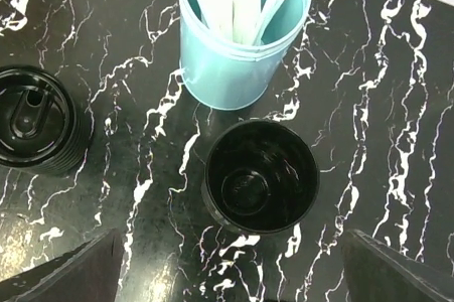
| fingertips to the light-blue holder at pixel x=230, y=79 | 241 mm |
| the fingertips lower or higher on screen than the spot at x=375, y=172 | Lower |
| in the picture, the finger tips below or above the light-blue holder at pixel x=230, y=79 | Below |
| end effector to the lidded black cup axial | 192 mm |
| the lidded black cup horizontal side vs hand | Left |
